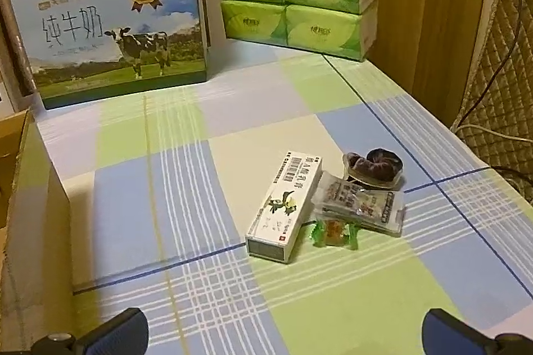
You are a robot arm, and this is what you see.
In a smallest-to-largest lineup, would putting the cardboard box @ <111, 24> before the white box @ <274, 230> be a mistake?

yes

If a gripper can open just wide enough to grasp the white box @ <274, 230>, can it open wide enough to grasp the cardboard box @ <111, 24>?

no

